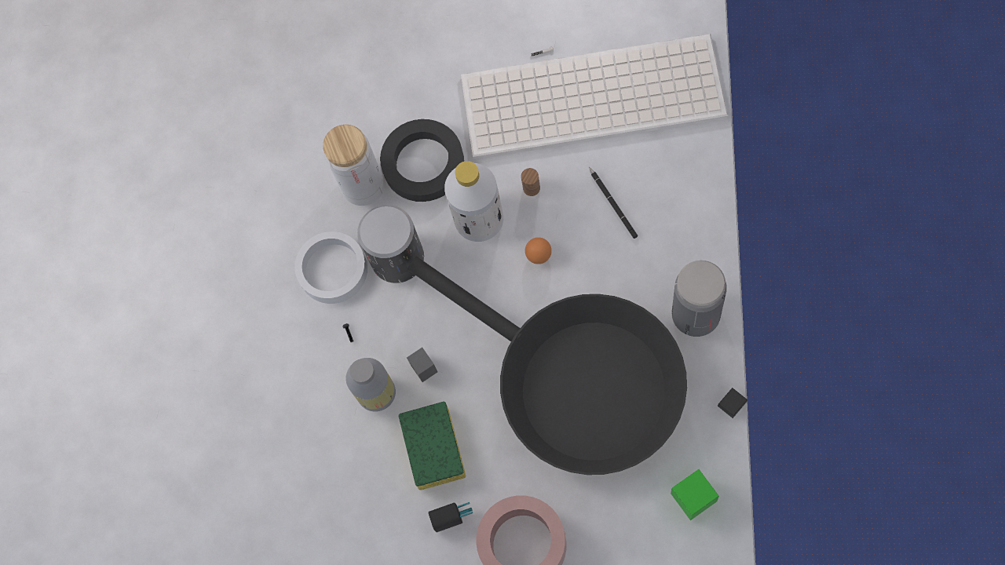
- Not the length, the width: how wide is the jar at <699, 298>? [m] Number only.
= 0.06
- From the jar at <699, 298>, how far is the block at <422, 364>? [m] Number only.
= 0.37
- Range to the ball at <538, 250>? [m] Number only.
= 1.87
